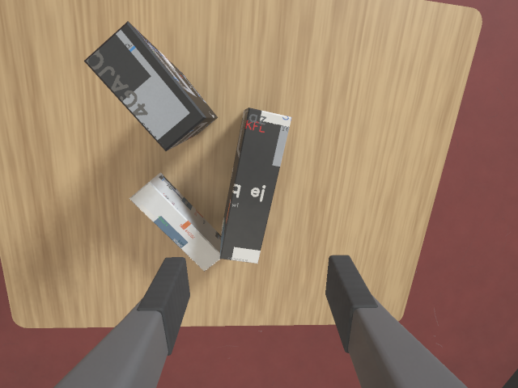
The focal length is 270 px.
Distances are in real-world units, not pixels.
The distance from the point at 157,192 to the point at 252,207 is 71 mm.
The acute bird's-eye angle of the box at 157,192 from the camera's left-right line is 52°.
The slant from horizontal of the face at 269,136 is 0°.
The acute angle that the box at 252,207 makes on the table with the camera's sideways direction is 78°.
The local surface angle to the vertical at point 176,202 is 1°.
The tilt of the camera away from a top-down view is 17°.
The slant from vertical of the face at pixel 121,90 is 90°.
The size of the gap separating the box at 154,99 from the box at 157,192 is 45 mm.
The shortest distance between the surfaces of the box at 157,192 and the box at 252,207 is 6 mm.
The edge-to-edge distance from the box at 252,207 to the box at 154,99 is 19 mm.
